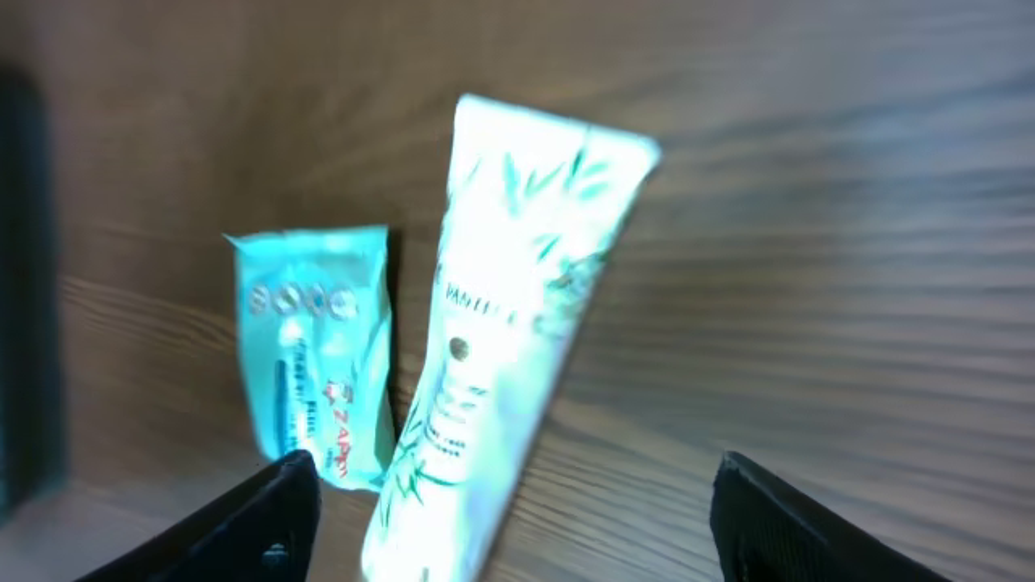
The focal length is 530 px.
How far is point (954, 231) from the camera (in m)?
0.144
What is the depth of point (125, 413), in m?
0.362
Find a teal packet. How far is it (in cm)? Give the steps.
Location: (314, 309)
Opposite edges: (241, 364), (388, 358)
Size in pixels = √((388 - 241)² + (364 - 358)²) = 147 px
Physical size ≈ 6.7 cm
Distance from the camera = focal length × physical size / size in pixels = 530 × 6.7 / 147 = 24.2 cm
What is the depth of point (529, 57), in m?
0.195
